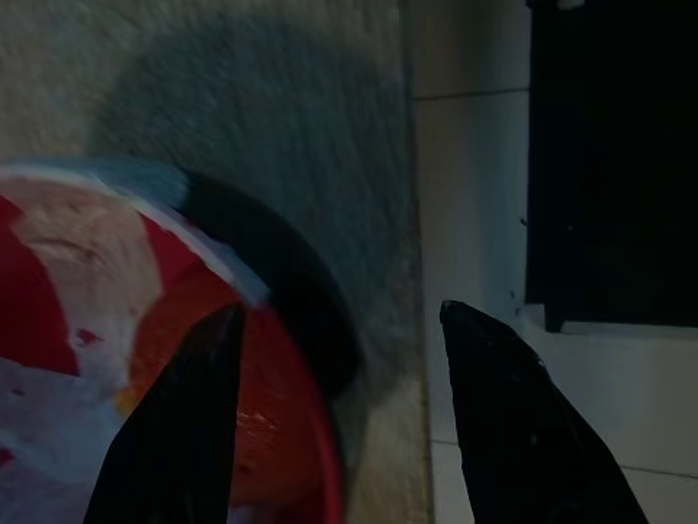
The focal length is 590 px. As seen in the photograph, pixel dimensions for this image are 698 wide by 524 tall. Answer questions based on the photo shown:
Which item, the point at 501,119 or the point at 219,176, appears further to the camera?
the point at 501,119

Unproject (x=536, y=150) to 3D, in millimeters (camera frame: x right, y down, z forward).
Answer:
(255, -154, 826)

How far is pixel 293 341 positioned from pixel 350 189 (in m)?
0.054

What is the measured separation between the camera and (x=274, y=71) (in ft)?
0.517

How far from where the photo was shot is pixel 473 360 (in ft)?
0.298

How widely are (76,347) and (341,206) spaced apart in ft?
0.317

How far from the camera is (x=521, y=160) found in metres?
0.837

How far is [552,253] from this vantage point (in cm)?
85.5

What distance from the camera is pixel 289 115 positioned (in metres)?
0.160

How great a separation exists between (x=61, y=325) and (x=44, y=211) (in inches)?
1.68

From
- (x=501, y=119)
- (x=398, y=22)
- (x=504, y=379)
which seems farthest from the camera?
(x=501, y=119)

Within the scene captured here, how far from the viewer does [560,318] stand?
87.7 cm

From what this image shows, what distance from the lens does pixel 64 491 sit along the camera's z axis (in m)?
0.158

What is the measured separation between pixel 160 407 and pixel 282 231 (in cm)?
9.3

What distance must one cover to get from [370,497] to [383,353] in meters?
0.051

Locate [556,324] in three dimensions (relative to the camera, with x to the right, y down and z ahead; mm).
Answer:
(302, 91, 881)

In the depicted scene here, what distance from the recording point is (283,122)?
16.1cm

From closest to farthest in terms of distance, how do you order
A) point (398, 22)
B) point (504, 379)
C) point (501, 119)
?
point (504, 379) → point (398, 22) → point (501, 119)

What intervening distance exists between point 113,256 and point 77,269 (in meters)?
0.013

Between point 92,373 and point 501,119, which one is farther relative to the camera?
point 501,119

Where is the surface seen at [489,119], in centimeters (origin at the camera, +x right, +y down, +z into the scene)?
(19.5, -20.0, 83.9)

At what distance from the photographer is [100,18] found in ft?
0.561
